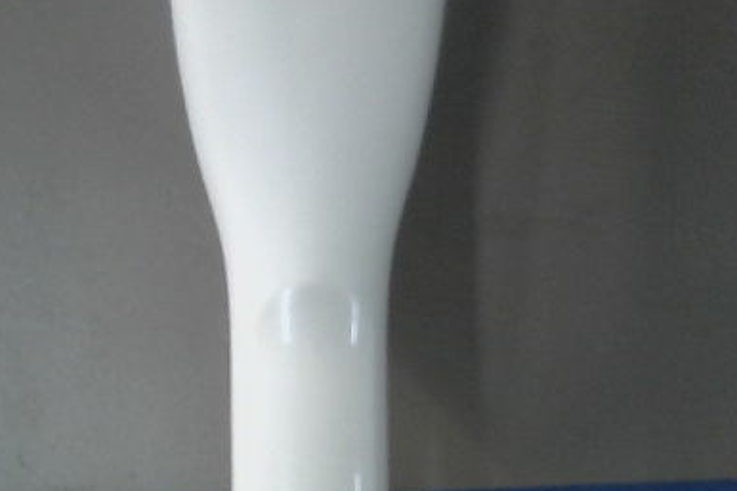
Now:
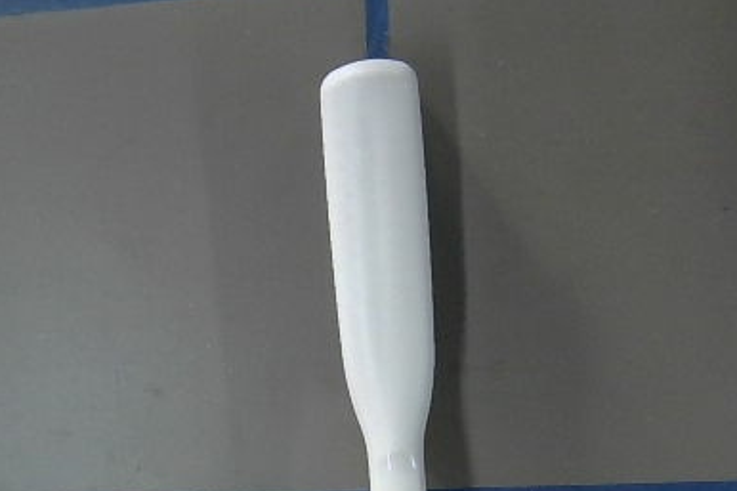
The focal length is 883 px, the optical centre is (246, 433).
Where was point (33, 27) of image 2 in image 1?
out of view
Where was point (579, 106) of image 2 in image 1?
out of view
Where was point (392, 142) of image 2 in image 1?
out of view
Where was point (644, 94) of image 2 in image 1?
out of view
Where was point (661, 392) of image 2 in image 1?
out of view
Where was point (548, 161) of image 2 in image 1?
out of view
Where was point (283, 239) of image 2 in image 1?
out of view
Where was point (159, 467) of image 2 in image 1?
out of view
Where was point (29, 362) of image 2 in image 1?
out of view
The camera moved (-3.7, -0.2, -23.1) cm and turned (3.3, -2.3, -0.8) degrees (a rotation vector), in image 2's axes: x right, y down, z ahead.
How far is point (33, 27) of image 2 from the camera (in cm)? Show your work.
In image 1: out of view, so can't triangulate
Depth by eye ~ 39.6 cm
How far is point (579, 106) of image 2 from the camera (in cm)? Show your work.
In image 1: out of view, so can't triangulate
Depth by eye ~ 38.5 cm
